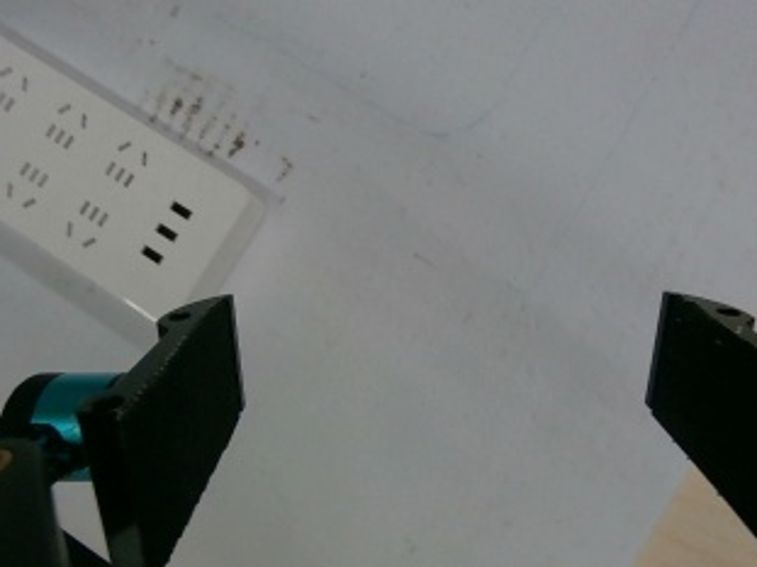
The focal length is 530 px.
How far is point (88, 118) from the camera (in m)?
0.287
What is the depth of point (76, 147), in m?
0.286
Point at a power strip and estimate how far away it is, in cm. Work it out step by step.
Location: (32, 147)
Endpoints: (22, 234), (111, 100)
Span in the image = sqrt((111 - 22)^2 + (234 - 100)^2) = 161 px
Physical span: about 8.7 cm
Depth = focal length * physical span / span in the image = 530 * 8.7 / 161 = 28.6 cm
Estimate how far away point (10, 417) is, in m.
0.073
